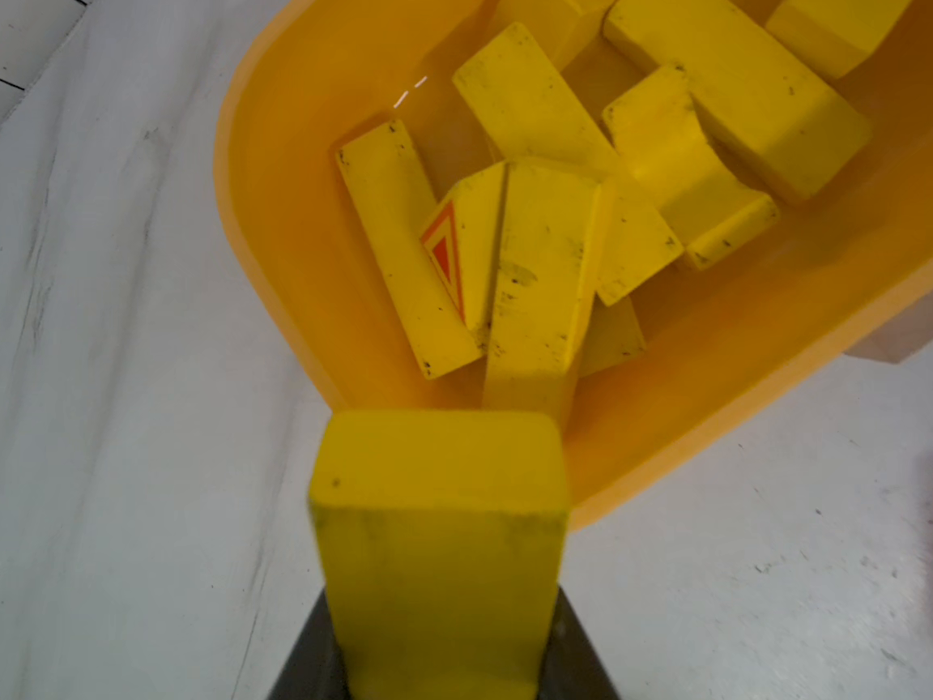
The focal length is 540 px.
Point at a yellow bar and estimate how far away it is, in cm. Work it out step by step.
Position in the image: (438, 569)
Endpoints: (327, 596), (556, 596)
Size in pixels = 556 − 327 = 229 px
Actual size ≈ 2.8 cm
Distance = focal length × actual size ÷ size in pixels = 540 × 2.8 ÷ 229 = 6.6 cm
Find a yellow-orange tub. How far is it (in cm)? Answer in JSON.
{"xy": [302, 105], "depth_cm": 18.7}
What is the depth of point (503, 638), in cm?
6.8
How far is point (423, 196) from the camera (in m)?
0.200
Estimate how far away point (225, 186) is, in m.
0.162
